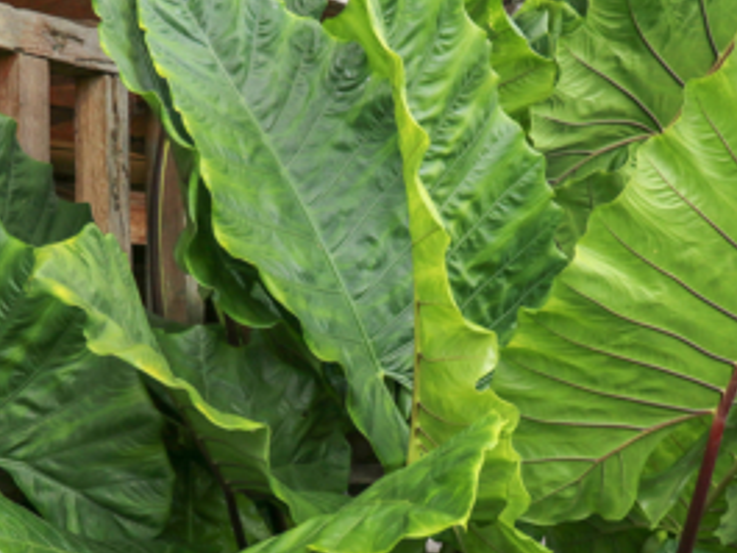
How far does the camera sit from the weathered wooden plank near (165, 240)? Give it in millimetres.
2571
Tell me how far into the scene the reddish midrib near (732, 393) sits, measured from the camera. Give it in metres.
1.933
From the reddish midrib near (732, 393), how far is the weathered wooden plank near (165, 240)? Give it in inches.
38.2
